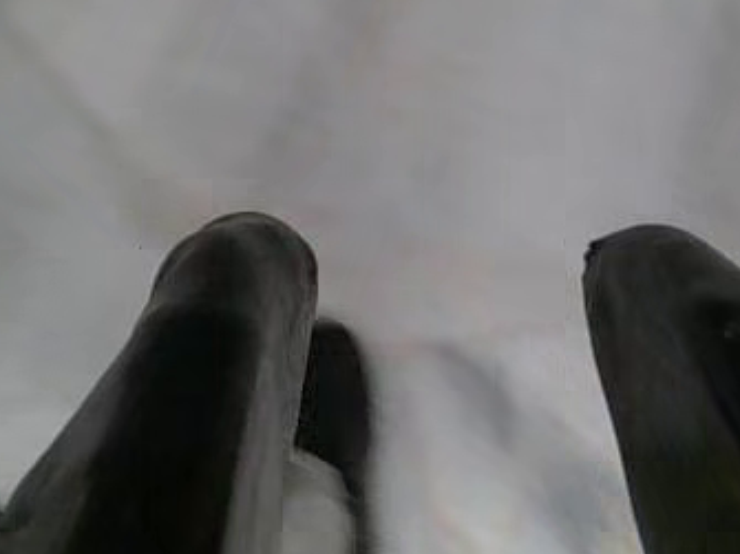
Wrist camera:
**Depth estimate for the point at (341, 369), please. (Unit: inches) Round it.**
25 inches

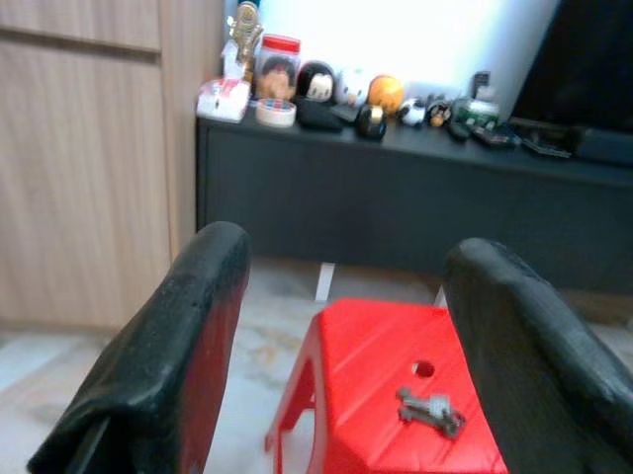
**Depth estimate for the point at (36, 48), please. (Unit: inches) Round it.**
24 inches

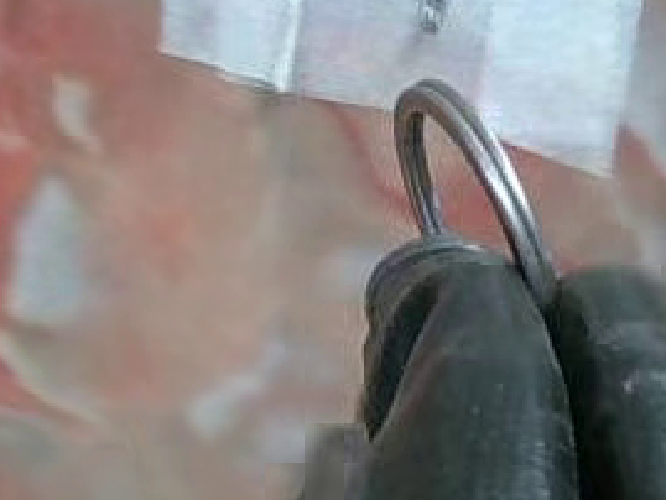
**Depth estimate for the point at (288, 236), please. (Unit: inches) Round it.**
9 inches

